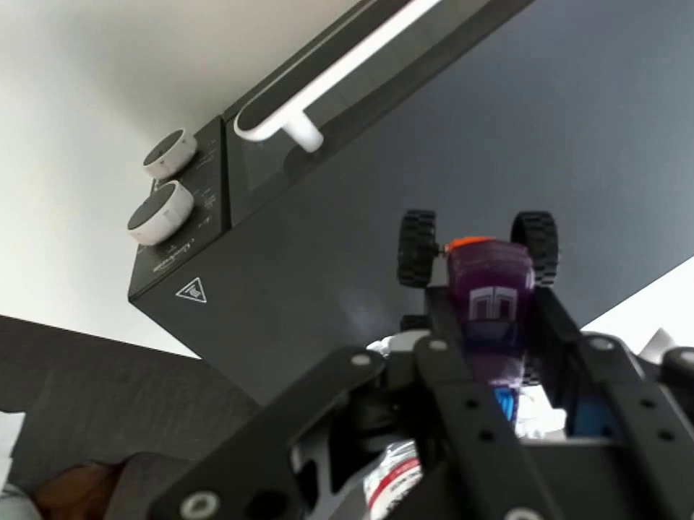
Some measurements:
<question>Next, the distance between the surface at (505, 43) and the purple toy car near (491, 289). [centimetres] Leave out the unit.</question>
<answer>15.4</answer>
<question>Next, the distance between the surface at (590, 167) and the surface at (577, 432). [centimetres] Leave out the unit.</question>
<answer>21.6</answer>
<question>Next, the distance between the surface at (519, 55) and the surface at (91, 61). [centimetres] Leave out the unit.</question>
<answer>33.9</answer>
